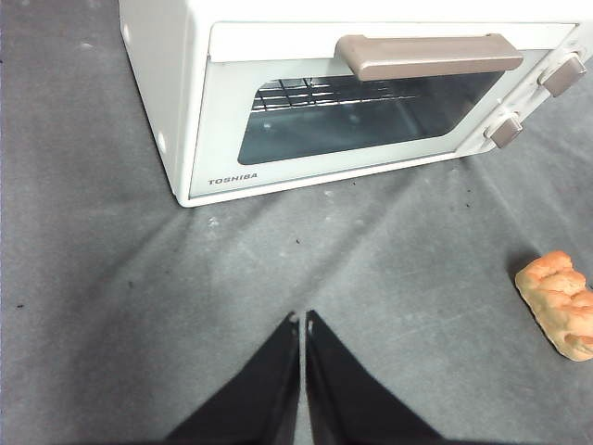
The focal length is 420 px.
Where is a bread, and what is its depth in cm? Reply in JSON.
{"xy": [550, 286], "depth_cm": 40.4}
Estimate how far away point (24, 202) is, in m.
0.33
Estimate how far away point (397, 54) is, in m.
0.25
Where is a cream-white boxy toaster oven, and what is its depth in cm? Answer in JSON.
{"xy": [301, 111], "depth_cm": 41.5}
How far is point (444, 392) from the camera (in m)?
0.35
